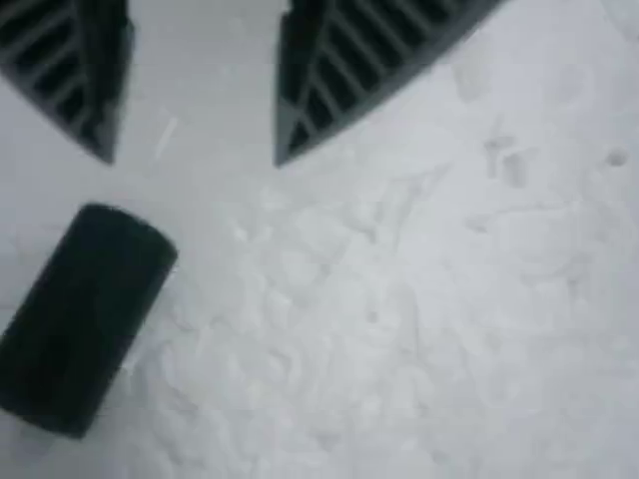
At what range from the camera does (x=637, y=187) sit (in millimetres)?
156

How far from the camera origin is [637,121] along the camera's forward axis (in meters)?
0.151

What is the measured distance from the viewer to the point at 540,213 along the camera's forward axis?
0.165 metres

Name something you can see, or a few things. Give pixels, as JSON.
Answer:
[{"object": "black sleeve", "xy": [85, 319]}]

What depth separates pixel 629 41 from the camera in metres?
0.145
